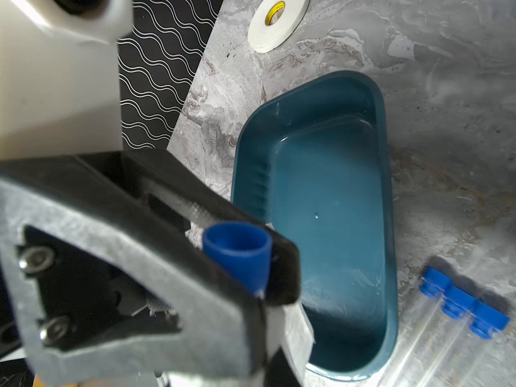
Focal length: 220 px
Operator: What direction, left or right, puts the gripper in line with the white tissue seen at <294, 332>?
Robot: Right.
